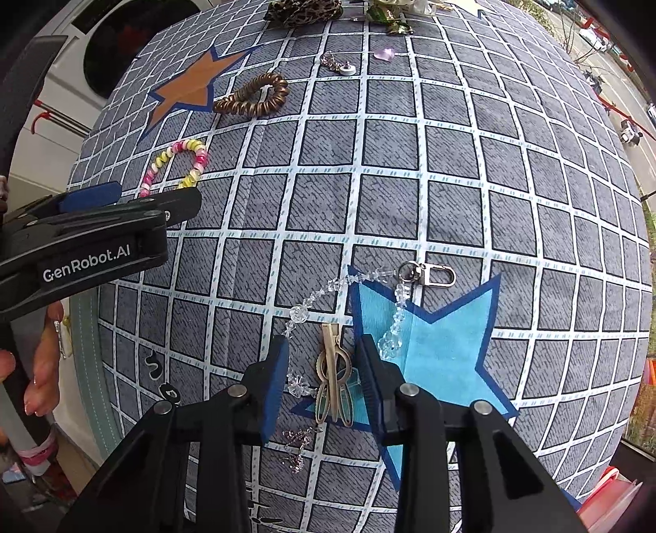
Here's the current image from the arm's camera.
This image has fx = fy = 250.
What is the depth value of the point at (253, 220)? Around 0.149 meters.
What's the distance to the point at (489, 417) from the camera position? It's 0.057 meters away.
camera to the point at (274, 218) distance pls About 0.145 meters.
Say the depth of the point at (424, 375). About 0.121 meters from the camera.
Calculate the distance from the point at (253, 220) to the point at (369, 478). The distance is about 0.177 meters.
